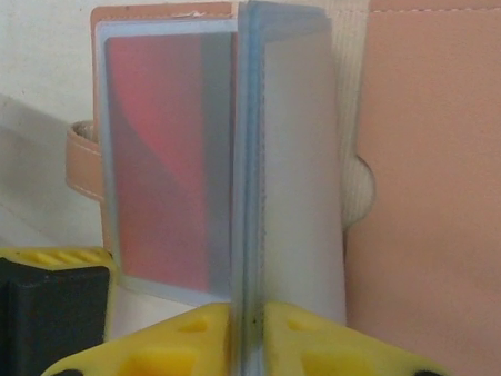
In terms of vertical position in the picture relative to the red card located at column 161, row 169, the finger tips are further down.
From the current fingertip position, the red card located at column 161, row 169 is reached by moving 2.9 centimeters to the left, 0.7 centimeters up and 6.0 centimeters forward.
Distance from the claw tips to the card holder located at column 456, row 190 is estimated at 6.1 centimeters.
